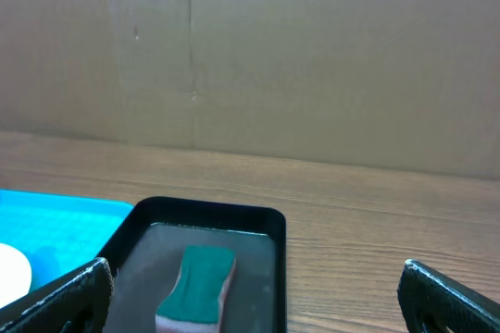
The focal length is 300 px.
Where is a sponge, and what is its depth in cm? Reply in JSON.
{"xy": [189, 311], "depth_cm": 25.3}
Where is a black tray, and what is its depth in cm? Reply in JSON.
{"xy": [168, 223], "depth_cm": 39.9}
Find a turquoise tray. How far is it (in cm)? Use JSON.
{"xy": [57, 227], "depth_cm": 38.1}
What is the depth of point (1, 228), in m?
0.372
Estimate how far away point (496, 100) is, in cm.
53.0
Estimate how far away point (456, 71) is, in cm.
51.5
